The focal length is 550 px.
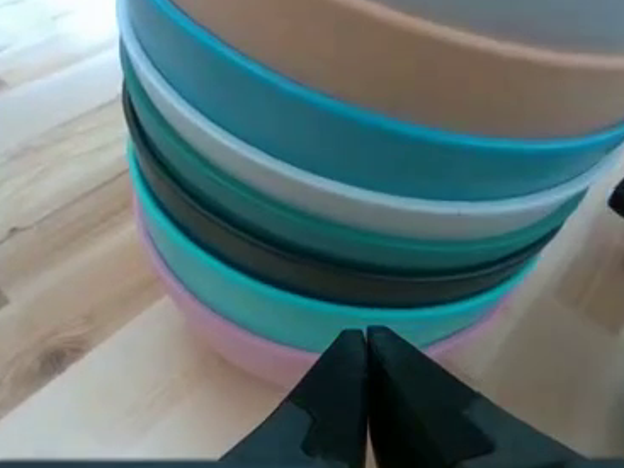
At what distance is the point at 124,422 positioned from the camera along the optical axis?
0.702ft

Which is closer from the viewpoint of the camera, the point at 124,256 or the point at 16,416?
the point at 16,416

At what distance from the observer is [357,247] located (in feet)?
0.451

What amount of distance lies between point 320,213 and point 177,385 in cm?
13.2

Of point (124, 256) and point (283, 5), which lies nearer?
point (283, 5)

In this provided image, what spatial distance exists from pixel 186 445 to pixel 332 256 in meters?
0.117

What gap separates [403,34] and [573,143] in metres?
0.047

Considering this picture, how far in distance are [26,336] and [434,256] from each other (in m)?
0.182

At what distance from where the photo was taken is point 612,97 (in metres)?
0.108

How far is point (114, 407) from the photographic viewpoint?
217mm

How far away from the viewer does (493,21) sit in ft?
0.300

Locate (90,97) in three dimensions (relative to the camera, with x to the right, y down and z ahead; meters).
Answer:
(-0.135, -0.083, 0.338)

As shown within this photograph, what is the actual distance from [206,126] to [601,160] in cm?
9.4

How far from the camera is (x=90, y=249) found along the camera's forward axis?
0.871ft

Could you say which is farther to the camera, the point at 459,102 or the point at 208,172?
the point at 208,172

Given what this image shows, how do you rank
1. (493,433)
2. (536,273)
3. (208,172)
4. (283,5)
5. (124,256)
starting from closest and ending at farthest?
(493,433) → (283,5) → (208,172) → (124,256) → (536,273)

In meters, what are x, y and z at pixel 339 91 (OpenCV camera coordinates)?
(0.005, -0.027, 0.106)

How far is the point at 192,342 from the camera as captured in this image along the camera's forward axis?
0.790ft

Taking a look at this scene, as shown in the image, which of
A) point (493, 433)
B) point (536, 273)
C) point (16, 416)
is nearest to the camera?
point (493, 433)

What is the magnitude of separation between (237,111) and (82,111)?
9.75 inches

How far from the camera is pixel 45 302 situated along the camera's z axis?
243 millimetres

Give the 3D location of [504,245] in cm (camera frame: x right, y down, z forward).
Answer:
(5.0, 0.3, 14.5)

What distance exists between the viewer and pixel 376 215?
126 mm
